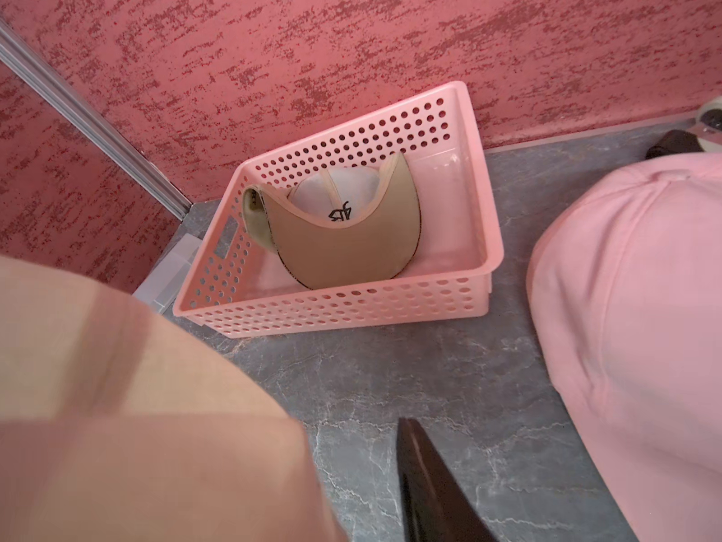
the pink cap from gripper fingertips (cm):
17.9
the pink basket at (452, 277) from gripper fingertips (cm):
15.7
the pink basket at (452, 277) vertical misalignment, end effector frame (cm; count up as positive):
-2.0
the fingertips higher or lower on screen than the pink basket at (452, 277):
lower
